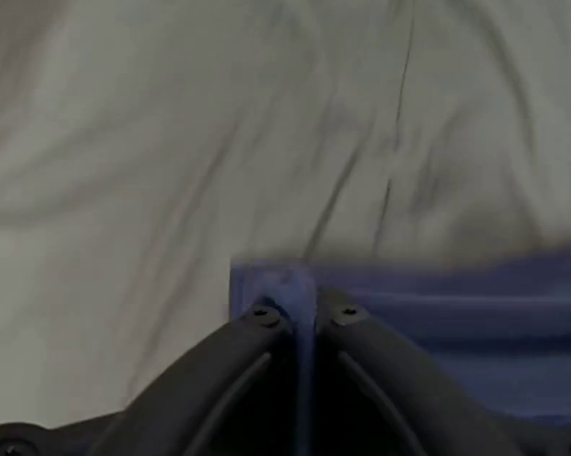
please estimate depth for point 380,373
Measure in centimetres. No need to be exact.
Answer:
8
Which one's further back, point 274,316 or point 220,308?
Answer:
point 220,308
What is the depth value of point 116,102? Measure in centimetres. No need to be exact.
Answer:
28
